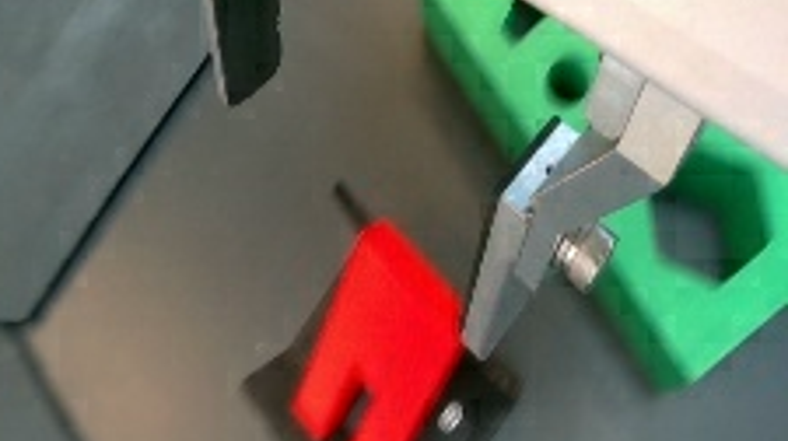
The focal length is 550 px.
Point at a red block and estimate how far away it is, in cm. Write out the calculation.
Position in the image: (390, 330)
Opposite edges: (321, 338), (440, 397)
Apparent size = √((440 − 321)² + (397 − 338)²) = 133 px
Real size ≈ 6.9 cm
Depth = focal length × real size ÷ apparent size = 550 × 6.9 ÷ 133 = 28.5 cm
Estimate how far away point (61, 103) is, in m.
0.392
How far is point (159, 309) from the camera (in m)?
0.393
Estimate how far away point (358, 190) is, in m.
0.365
